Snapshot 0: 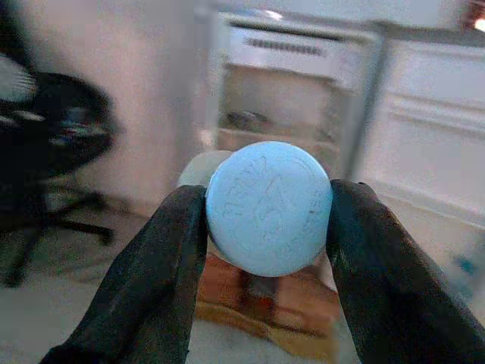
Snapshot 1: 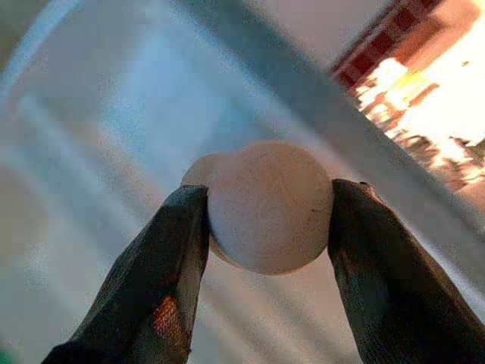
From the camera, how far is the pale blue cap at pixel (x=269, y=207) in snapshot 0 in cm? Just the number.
8.9

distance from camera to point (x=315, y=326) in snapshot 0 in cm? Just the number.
88.7

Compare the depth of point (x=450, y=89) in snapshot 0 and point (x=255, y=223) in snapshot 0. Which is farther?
point (x=450, y=89) in snapshot 0

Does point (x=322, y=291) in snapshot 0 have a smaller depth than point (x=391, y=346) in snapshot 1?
No.

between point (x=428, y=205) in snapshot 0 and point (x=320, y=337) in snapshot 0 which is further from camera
point (x=320, y=337) in snapshot 0

